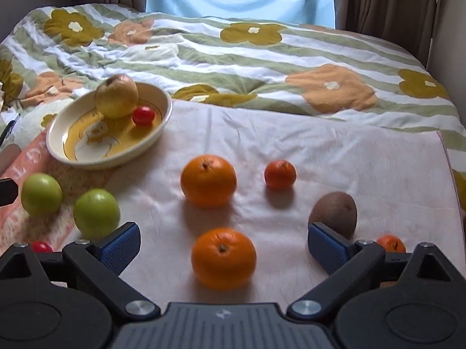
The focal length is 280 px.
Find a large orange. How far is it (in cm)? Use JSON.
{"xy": [223, 258], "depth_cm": 22.6}
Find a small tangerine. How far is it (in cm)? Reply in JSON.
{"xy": [280, 174], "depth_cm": 31.2}
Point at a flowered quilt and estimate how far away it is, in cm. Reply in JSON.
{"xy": [257, 54], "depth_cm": 97.5}
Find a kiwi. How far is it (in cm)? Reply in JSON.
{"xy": [333, 213], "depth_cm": 25.9}
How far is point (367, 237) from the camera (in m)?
0.270
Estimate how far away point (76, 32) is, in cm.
112.6
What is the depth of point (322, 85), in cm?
81.7
